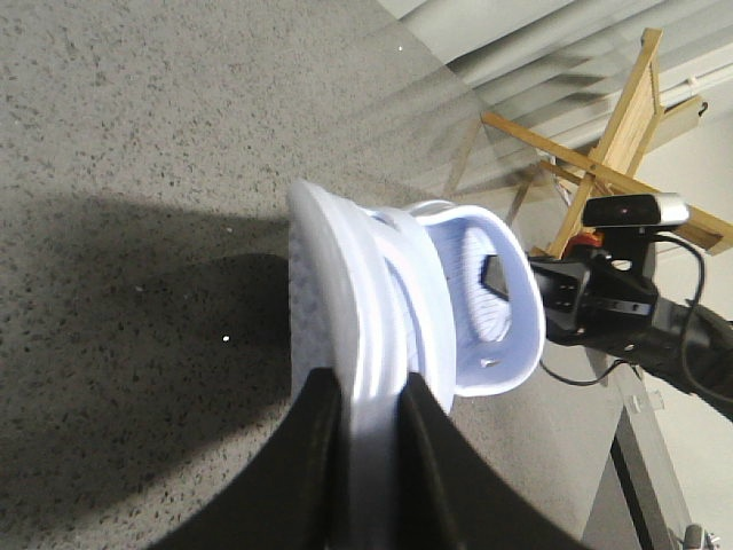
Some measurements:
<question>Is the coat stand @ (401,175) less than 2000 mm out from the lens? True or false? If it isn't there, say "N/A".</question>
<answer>N/A</answer>
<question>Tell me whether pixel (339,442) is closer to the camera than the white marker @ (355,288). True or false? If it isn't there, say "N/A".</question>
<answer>N/A</answer>
